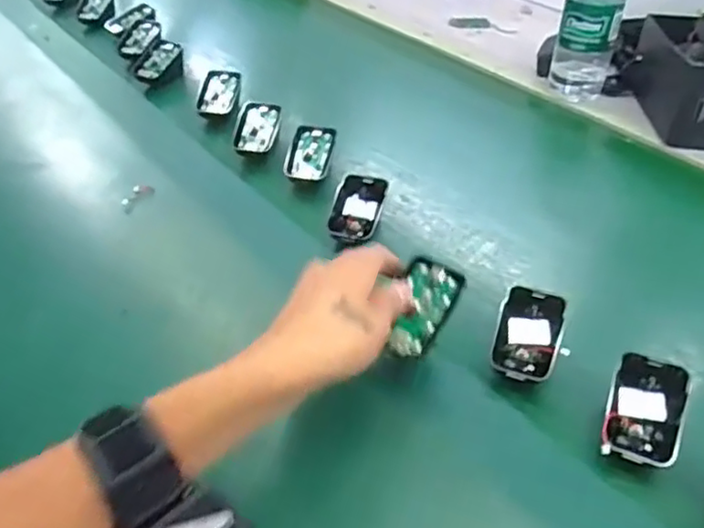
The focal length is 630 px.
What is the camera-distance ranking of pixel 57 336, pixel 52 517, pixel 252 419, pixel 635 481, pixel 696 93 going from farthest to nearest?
pixel 696 93
pixel 57 336
pixel 635 481
pixel 252 419
pixel 52 517

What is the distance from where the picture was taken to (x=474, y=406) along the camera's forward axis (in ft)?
1.428

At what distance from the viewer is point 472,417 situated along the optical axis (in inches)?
16.97

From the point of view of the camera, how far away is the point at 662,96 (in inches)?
27.75

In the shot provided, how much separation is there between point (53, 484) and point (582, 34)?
0.705 meters

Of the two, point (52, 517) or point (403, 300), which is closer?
point (52, 517)

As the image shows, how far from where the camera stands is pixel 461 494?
409 mm

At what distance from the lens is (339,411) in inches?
16.74

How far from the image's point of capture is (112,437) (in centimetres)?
29.0

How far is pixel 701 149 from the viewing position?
2.249 ft

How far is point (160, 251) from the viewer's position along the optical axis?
1.944ft

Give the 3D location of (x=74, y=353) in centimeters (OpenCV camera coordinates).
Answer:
(-23.1, 7.4, 52.6)

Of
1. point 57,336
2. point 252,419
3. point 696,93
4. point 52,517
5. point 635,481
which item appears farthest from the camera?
point 696,93

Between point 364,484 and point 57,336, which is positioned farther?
point 57,336

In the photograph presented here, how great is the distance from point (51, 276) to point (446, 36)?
0.665 m

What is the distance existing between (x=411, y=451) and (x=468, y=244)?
0.219 meters

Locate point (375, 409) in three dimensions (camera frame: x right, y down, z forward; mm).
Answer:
(16, 99, 430)

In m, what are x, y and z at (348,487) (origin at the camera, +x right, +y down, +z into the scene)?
(-0.002, 0.145, 0.411)

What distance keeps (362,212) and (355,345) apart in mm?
229

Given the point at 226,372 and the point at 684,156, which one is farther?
the point at 684,156

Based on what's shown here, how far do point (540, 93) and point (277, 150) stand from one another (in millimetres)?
365

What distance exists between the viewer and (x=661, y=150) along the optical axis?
2.300 ft

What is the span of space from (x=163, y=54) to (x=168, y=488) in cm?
66.6
